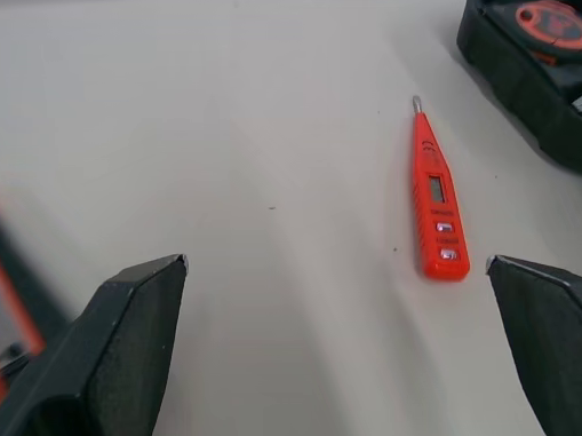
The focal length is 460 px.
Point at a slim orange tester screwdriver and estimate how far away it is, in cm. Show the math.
Location: (437, 206)
Opposite edges: (413, 194), (452, 186)
Size in pixels = √((452 - 413)² + (194 - 186)²) = 40 px
Real size ≈ 1.7 cm
Depth = focal length · real size / size in pixels = 460 · 1.7 / 40 = 19.6 cm
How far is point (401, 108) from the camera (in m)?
0.225
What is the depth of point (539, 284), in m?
0.082
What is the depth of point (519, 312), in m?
0.091
